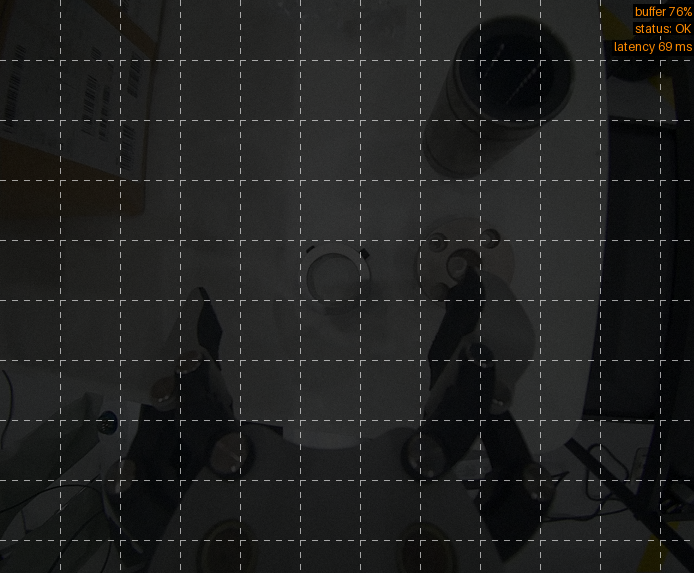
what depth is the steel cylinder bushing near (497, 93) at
13.3 centimeters.
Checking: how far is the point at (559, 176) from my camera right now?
15.9 centimeters.
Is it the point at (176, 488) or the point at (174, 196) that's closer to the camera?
The point at (176, 488).
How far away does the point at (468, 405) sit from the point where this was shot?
6.7 centimeters.
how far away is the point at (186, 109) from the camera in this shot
19.7 centimeters.
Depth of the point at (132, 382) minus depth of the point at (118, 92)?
5.1 centimeters.
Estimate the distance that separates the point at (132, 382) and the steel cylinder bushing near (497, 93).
34.2 centimeters.
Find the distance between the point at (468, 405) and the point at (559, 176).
17.5 centimeters.
